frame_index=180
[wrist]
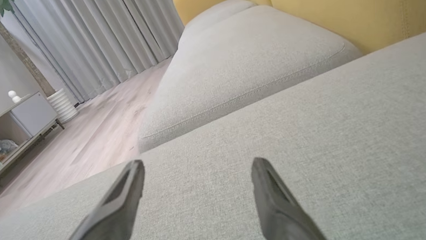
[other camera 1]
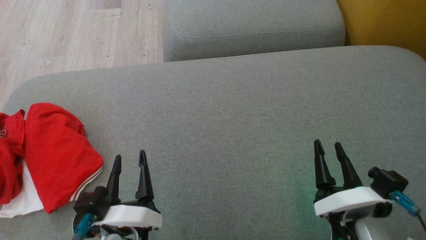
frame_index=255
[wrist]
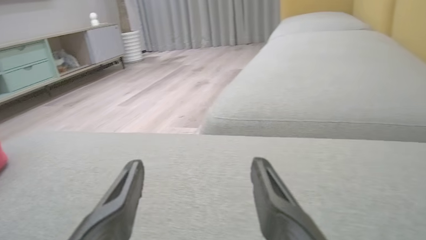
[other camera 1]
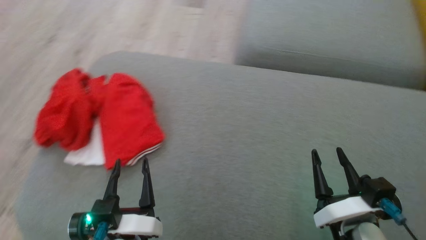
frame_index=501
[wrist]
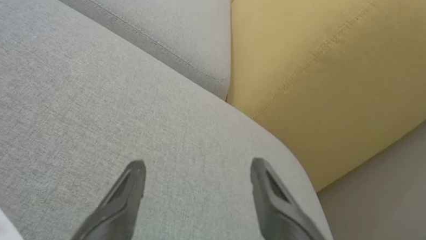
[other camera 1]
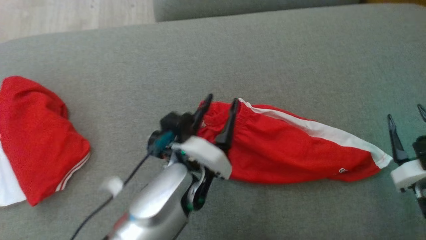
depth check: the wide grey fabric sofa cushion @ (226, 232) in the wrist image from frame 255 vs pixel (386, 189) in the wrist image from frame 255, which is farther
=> Pixel (386, 189) in the wrist image from frame 255
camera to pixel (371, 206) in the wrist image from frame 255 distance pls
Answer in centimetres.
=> 23.8 cm
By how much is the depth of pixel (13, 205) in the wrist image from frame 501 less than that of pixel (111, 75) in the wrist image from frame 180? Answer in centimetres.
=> 360.7 cm
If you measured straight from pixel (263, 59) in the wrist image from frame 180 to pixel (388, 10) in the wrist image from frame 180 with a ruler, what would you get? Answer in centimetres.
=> 24.6 cm
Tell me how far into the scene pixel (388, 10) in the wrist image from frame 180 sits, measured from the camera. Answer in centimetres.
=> 53.6 cm
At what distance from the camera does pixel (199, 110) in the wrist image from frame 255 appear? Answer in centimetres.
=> 159.2 cm
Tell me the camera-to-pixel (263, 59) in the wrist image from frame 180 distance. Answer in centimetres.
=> 64.4 cm
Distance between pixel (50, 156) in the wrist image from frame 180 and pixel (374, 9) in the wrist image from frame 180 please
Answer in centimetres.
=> 246.1 cm
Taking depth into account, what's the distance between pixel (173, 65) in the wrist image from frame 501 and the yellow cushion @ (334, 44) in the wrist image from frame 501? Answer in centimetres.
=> 29.1 cm
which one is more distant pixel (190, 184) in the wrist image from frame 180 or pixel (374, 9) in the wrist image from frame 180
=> Pixel (374, 9) in the wrist image from frame 180
